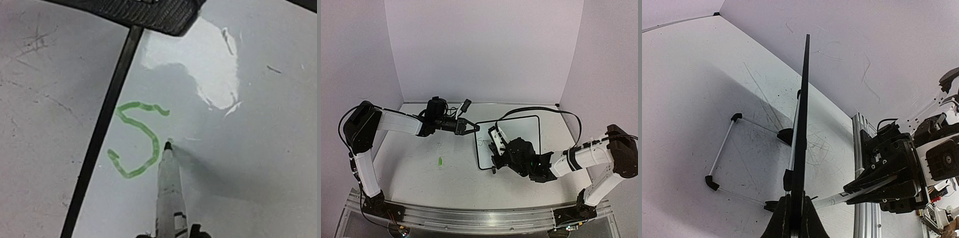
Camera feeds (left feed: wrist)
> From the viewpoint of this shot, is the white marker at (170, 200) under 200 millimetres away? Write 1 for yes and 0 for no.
1
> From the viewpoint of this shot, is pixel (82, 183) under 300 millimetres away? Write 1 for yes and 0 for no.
1
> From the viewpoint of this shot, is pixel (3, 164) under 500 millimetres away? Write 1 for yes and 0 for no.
1
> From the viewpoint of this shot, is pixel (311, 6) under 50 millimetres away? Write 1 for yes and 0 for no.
0
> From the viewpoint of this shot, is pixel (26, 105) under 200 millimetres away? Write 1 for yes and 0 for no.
0
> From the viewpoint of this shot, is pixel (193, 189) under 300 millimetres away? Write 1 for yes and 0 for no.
1
